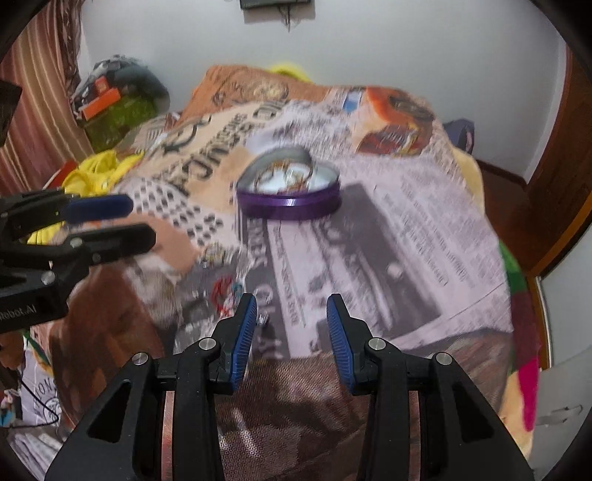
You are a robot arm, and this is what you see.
Prompt: Is the point at (374,162) less than 50 cm from the camera?
A) No
B) Yes
Response: B)

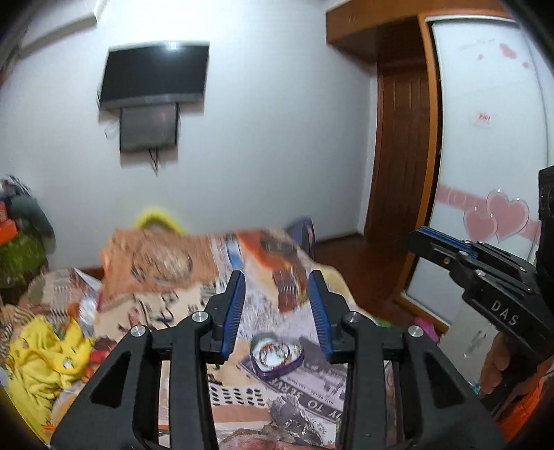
Prompt: Is the point at (395,111) less than 280 cm from the camera?
A) No
B) Yes
Response: B)

